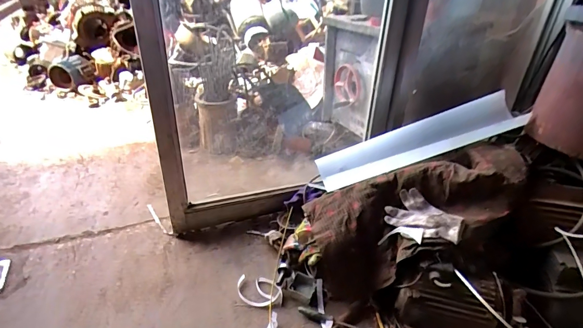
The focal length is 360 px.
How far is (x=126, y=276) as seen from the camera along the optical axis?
1094 mm

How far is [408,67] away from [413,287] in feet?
2.209

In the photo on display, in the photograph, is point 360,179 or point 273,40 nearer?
point 360,179

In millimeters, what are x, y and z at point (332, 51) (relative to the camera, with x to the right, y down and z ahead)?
(174, -477, 1549)

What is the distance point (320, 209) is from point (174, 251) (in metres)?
0.523

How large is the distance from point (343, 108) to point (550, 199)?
0.817 m

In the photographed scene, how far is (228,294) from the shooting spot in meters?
1.060

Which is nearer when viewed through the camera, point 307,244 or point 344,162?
point 307,244

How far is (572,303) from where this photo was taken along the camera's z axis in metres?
0.896

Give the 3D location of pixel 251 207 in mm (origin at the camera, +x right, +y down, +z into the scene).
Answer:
(-144, 155, 1299)

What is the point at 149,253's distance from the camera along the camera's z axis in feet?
3.895

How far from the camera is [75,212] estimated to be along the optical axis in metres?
1.347

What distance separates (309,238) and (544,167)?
68.0 centimetres

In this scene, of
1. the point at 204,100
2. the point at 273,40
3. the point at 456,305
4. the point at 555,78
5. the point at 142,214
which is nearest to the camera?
the point at 456,305

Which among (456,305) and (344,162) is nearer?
(456,305)

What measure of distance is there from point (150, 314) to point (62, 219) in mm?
569

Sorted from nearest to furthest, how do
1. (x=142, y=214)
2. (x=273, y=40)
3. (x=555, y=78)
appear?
(x=555, y=78)
(x=142, y=214)
(x=273, y=40)

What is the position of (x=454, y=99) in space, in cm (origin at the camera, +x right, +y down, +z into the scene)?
(69.7, -27.8, 156.2)

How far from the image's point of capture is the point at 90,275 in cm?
110.9

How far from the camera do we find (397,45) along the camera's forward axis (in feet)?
3.706

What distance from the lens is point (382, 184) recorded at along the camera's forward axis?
1.017 metres

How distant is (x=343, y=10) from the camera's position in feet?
6.164

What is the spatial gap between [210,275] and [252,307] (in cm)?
17.9
